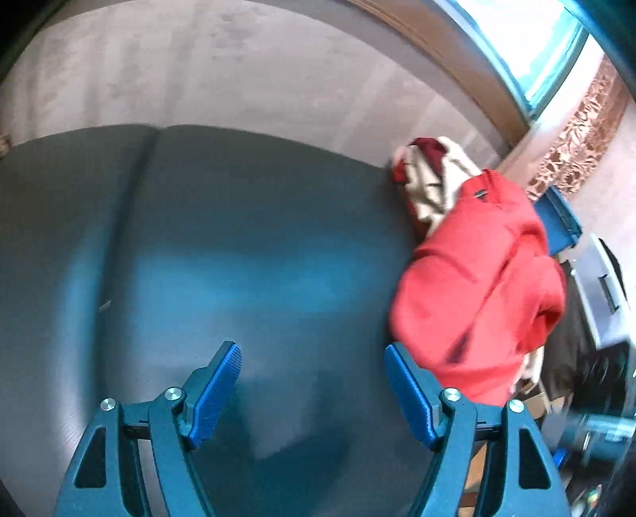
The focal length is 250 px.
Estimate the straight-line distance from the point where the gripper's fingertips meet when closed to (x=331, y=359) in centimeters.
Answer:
8.0

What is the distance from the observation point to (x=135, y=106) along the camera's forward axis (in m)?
0.26

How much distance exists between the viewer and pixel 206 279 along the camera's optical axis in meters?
0.20

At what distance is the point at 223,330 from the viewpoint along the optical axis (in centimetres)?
17.8

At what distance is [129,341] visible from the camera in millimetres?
142

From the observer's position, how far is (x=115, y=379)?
12.1 centimetres

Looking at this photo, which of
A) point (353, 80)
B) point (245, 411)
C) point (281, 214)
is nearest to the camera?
point (245, 411)

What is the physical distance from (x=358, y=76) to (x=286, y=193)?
29.8 cm

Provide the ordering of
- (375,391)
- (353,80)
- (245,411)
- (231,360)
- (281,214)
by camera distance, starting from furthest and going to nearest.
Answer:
1. (353,80)
2. (281,214)
3. (375,391)
4. (245,411)
5. (231,360)

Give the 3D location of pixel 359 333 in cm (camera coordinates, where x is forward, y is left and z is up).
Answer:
(22.3, -4.2, -5.5)

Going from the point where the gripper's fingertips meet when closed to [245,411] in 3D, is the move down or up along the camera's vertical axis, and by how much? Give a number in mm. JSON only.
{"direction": "down", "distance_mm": 65}

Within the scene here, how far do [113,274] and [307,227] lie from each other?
0.21m

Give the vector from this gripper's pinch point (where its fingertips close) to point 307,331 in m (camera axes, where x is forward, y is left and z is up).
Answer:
(0.075, 0.006, -0.014)

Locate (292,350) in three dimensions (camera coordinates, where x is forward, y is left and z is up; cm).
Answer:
(19.2, 1.8, -6.2)

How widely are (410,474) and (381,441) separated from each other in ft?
0.17

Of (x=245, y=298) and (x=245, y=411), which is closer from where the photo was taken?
(x=245, y=411)

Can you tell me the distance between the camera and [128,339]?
0.467ft

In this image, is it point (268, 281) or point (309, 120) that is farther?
point (309, 120)

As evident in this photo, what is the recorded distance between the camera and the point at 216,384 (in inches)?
3.66

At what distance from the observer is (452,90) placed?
0.38 meters

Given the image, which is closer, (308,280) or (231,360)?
(231,360)

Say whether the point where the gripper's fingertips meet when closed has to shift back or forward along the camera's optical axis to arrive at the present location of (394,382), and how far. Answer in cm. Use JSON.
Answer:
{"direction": "back", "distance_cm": 3.0}

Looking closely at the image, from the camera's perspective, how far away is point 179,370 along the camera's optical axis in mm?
147

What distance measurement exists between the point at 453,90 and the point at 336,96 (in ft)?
0.96

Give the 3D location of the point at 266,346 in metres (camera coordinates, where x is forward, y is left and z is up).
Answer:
(0.185, 0.038, -0.057)

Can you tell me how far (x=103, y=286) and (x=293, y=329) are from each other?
172 millimetres

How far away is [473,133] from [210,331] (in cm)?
74.3
